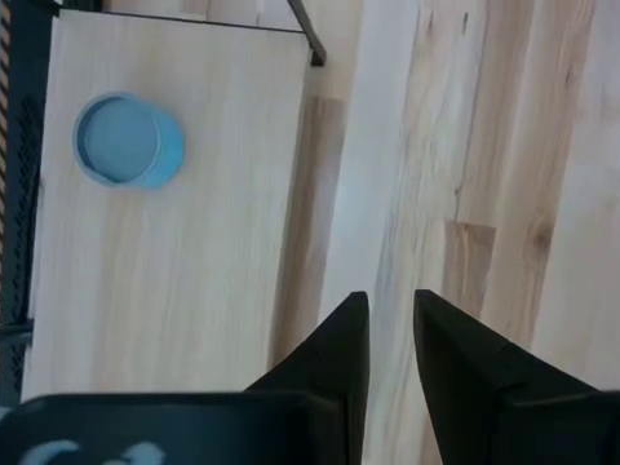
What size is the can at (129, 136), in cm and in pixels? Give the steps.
True size ≈ 6.2 cm
Endpoints: (125, 185), (134, 95)
Size in pixels = sqrt((134 - 125)^2 + (185 - 95)^2) = 90 px
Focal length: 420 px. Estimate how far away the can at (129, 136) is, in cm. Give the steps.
Distance = focal length * true size / size in pixels = 420 * 6.2 / 90 = 28.9 cm
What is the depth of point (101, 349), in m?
0.332
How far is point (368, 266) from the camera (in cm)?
34.8
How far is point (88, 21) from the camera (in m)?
0.315
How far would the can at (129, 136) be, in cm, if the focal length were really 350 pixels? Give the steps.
Distance = focal length * true size / size in pixels = 350 * 6.2 / 90 = 24.1 cm
